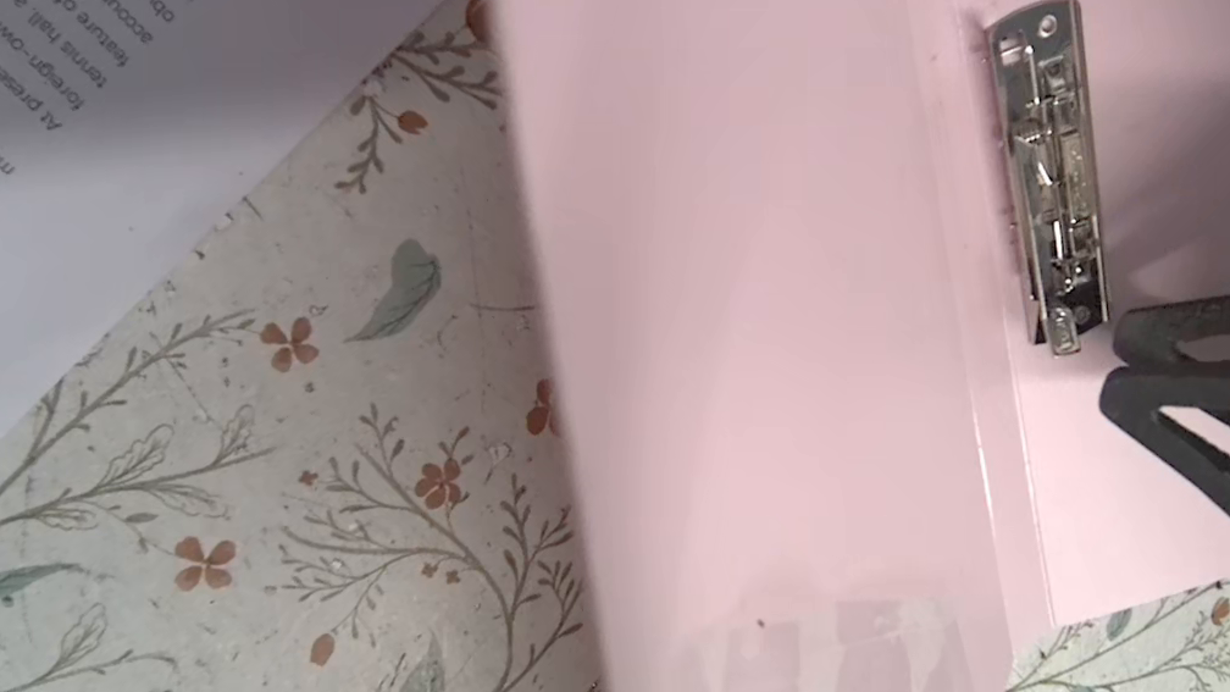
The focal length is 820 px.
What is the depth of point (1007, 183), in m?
0.250
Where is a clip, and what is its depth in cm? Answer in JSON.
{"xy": [1037, 40], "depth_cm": 23.6}
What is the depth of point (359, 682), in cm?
22.0
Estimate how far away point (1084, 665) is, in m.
0.321
